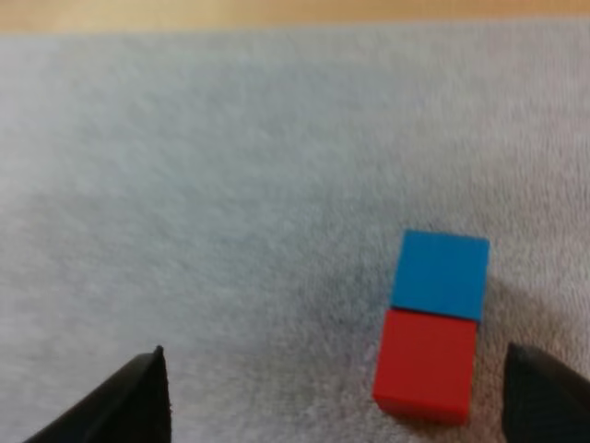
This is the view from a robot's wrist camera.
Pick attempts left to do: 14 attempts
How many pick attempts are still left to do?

There are 14 attempts left to do.

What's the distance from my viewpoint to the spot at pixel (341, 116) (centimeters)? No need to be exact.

36 cm.

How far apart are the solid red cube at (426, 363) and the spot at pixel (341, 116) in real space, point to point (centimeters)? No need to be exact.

18 cm.

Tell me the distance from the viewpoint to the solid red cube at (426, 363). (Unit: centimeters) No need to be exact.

24 cm.

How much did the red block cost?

I can't tell from a photo.

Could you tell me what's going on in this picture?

A blue block and a red block touch each other on a grey, fabric-like surface, with dark gripper tips at the bottom corners and a wood-coloured strip along the top.

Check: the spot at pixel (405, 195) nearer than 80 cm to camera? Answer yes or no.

Yes.

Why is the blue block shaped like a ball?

The blue block isn't shaped like a ball; it has straight edges and corners.

